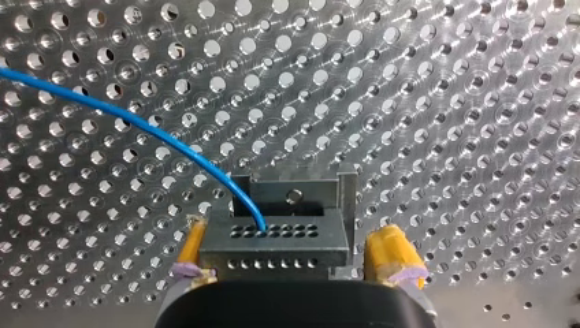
Operator: What's the distance from my viewpoint to pixel (516, 190), in millimeters? A rough figure will do. Number only.
Robot: 261
Operator: Looking at this photo, what's the depth of pixel (464, 74), in millimeters? A rough figure will do. Number only.
Robot: 230
Operator: Quick one: depth of pixel (461, 88), in millimeters? A rough figure will do. Number only.
Robot: 234
Operator: What distance is pixel (438, 108) from the camera at, in millimeters? A rough figure will do. Number only.
Robot: 238
Operator: From pixel (82, 51), how far is pixel (266, 26), in millimeters? A rough figure will do. Number only.
Robot: 100
Operator: Does pixel (82, 51) lie beyond 90 millimeters of the camera?
Robot: Yes
Operator: Tell me the distance from the viewpoint to pixel (506, 145). In millimeters, please. A rough figure will do. Number only.
Robot: 248
Operator: Could you check if pixel (266, 26) is closer to the camera than 400 millimeters?
Robot: Yes
